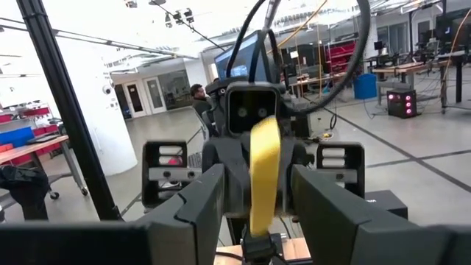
Query: Along the direction of approach, how far does the yellow block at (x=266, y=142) lie ahead of the tips? Use centimetres.
Result: 0.7cm
Query: Where does the yellow block lie vertically with respect to the gripper's line of approach, according to the wrist camera? Use centimetres.
Result: 1.3cm up
Query: Estimate how far the yellow block sits to the left or right of the gripper tips. Use centimetres.
Result: 0.4cm to the right
